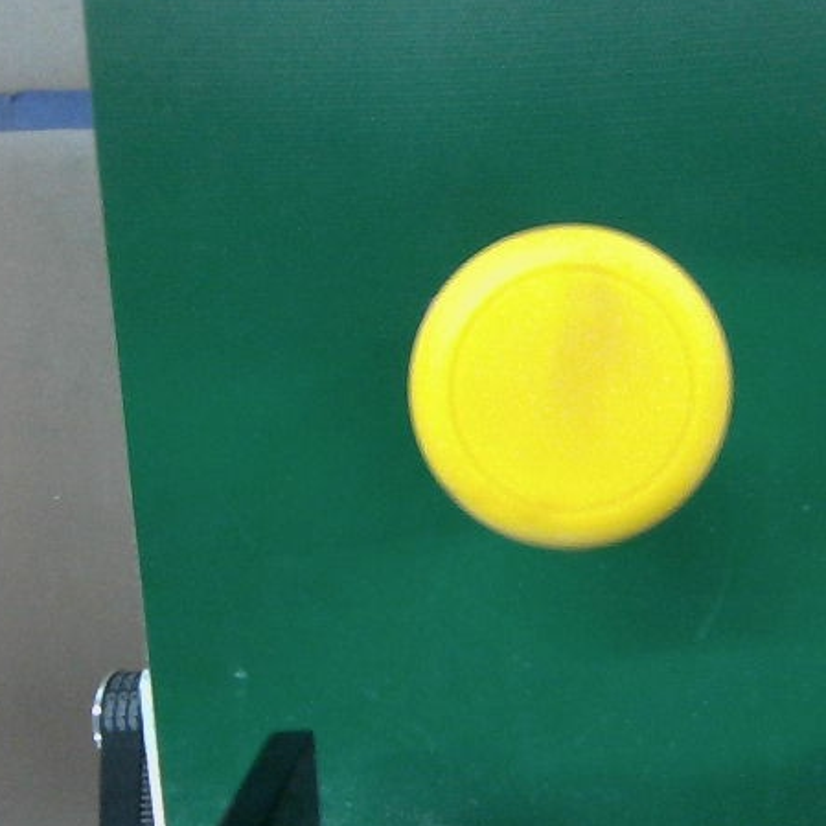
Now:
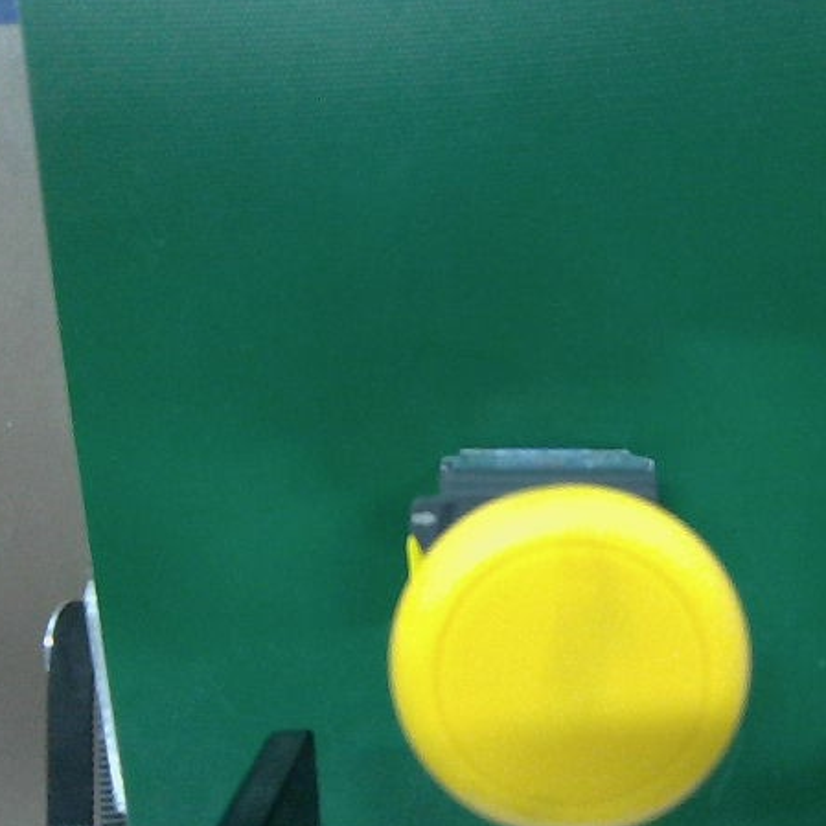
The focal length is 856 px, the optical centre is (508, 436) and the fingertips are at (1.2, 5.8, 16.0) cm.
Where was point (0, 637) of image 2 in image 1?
[44, 694]
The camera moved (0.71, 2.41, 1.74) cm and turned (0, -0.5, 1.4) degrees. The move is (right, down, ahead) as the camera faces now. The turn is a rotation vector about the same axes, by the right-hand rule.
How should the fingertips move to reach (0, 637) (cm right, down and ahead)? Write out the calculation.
In image 1: (44, 694)
Lens distortion: small
Without the rotation = (44, 694) rotated by (0, 0.5, -1.4) degrees = (60, 704)
Parallax in y = 704 - 637 = 67 px
Pixels from centre = 704 - 436 = 268 px
Depth = (focal length * move down - pixels from centre * move ahead) / parallax = (856 * 2.41 - 268 * 1.74) / 67 = (2062.96 - 466.32) / 67 = 1596.64 / 67 = 23.8 cm
Right of the camera = (x - centre x) * depth / focal length = (0 - 508) * 23.8 / 856 = -14.1 cm
Down from the camera = (y - centre y) * depth / focal length = (637 - 436) * 23.8 / 856 = 5.6 cm
Offset = (right, down, depth) - fingertips = (-14.1, 5.6, 23.8) - (1.2, 5.8, 16.0) = (-15.3, -0.2, 7.8) cm
Between the fingers? no
